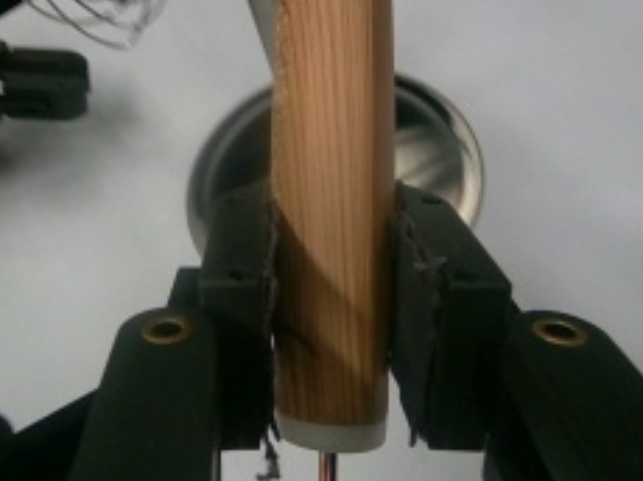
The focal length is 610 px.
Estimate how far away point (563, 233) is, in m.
0.263
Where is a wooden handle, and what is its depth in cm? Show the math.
Position in the image: (328, 138)
Edges: (272, 163), (392, 163)
Apparent size = 392 − 272 = 120 px
True size ≈ 1.9 cm
Distance = focal length × true size ÷ apparent size = 610 × 1.9 ÷ 120 = 9.7 cm
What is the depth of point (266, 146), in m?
0.323
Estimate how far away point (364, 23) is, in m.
0.093
